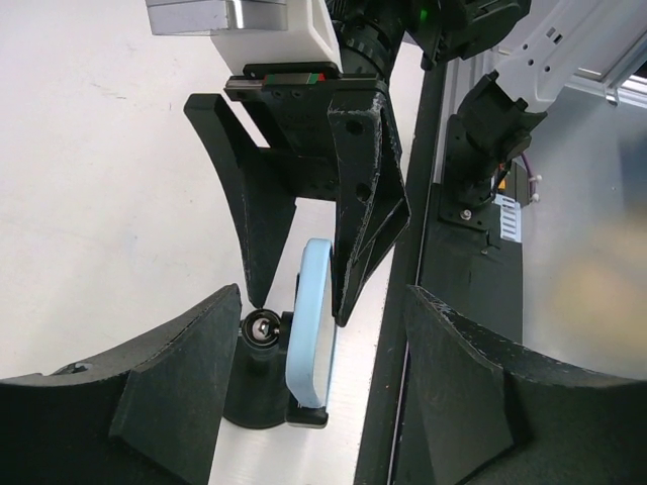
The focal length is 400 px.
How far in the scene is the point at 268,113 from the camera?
0.212 meters

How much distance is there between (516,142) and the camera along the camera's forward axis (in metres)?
0.452

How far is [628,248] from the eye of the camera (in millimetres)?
552

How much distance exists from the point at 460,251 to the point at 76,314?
0.446 meters

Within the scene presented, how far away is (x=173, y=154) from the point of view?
513 mm

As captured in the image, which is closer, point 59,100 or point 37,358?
point 37,358

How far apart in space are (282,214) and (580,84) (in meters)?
0.710

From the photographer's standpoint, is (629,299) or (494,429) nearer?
(494,429)

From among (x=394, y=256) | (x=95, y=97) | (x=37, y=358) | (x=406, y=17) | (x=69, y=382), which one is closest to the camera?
(x=69, y=382)

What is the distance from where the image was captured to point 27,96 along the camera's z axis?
52.0 cm

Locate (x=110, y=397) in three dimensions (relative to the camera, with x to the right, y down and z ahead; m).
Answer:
(-0.034, 0.023, 0.061)

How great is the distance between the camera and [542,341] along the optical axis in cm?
47.0

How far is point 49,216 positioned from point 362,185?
1.396 ft

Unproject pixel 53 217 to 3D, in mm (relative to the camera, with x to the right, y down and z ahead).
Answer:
(-314, -36, 450)

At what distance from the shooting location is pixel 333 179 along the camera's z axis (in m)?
0.237

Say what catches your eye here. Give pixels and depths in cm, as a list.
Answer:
- cradle (308, 413): 22.0 cm
- phone (310, 329): 17.3 cm

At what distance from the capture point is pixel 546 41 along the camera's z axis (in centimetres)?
39.0

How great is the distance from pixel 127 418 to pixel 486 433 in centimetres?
6.4
